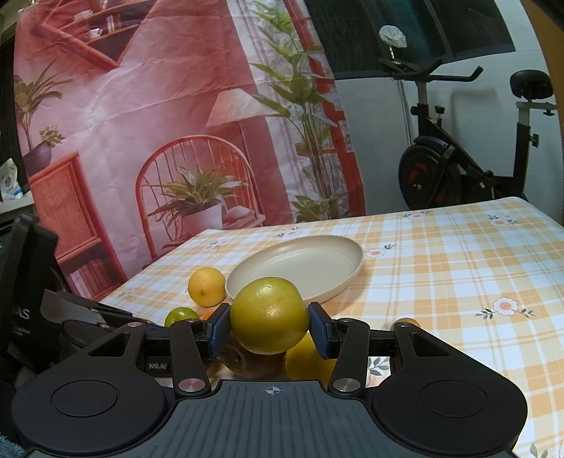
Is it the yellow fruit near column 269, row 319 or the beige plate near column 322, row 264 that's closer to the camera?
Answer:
the yellow fruit
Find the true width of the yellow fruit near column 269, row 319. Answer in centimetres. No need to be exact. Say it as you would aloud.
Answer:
four centimetres
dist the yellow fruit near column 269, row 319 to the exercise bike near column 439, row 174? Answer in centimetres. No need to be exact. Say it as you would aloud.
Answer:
one hundred thirty-four centimetres
